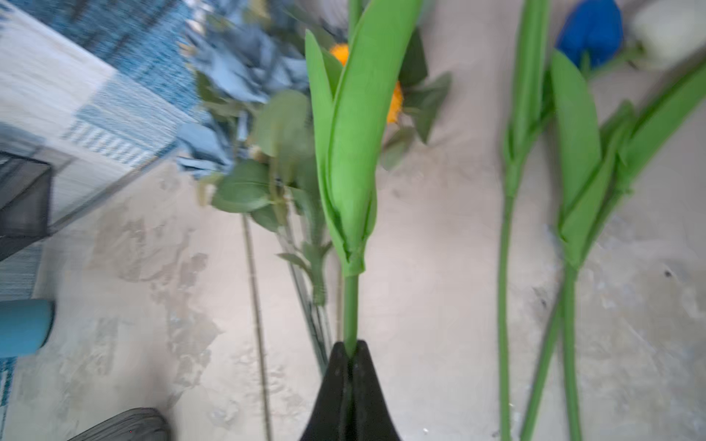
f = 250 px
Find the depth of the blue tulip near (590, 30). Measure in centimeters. About 15.4 centimeters from the camera.
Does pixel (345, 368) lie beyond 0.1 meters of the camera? No.
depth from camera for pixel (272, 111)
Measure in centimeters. 15.3 centimeters, roughly.
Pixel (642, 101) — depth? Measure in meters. Close to 0.160 meters.
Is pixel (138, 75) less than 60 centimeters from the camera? Yes.
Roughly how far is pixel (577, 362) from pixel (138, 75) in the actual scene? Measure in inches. roughly 20.6 inches
